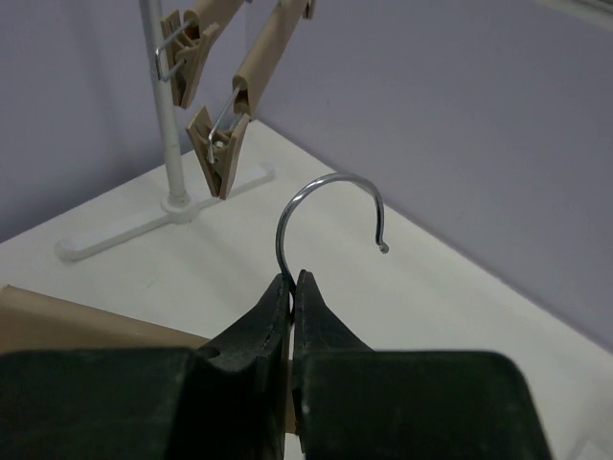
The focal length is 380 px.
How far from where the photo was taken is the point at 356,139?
27.24 inches

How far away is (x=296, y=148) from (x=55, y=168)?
43.4cm

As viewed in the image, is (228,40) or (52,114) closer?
(52,114)

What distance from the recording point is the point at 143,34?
59.0cm

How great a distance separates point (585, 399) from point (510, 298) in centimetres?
16.3

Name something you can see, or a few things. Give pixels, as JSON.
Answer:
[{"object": "thin metal wire hook", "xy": [332, 177]}]

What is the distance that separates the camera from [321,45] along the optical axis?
2.088 feet

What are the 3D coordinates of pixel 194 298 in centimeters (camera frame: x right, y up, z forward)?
(-16.2, -9.4, 53.9)

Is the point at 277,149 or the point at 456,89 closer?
the point at 456,89

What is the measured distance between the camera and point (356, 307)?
0.561 m

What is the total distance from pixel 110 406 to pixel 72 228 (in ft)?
2.192

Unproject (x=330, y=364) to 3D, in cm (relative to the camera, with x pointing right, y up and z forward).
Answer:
(0.2, -1.2, 3.3)

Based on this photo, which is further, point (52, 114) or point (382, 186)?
point (382, 186)

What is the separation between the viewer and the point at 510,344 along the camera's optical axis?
55.0 cm

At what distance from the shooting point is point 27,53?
490mm

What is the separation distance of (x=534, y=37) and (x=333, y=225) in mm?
382

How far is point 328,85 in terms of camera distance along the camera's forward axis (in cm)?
67.2

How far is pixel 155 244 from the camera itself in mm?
591
